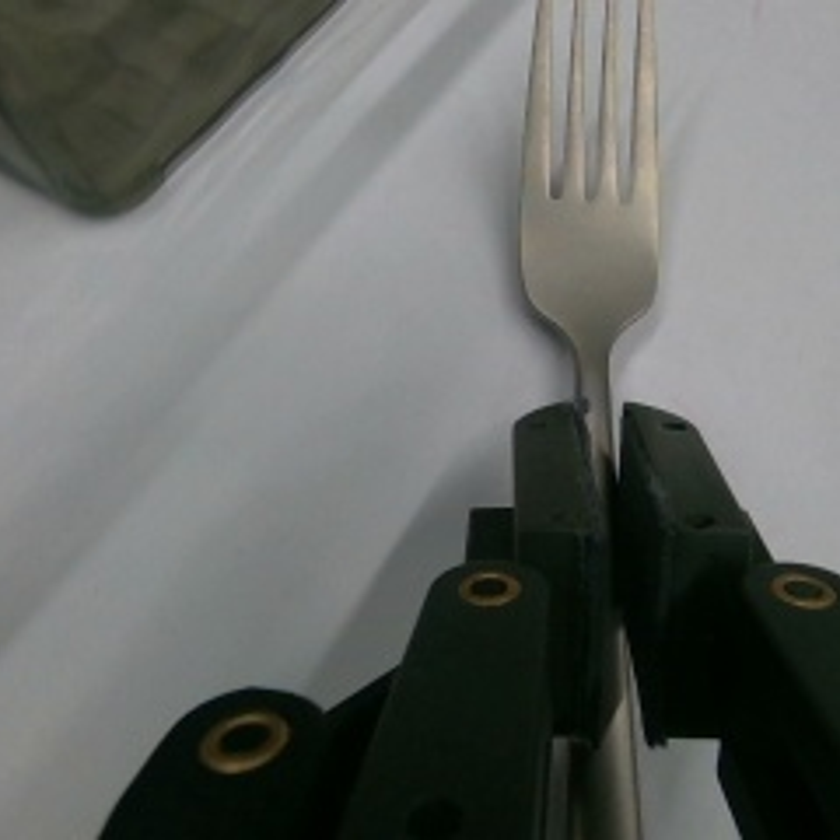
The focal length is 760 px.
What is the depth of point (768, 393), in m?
0.128
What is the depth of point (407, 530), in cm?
11.4
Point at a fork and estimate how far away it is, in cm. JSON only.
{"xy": [589, 229], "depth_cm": 12.6}
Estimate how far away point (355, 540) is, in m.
0.113
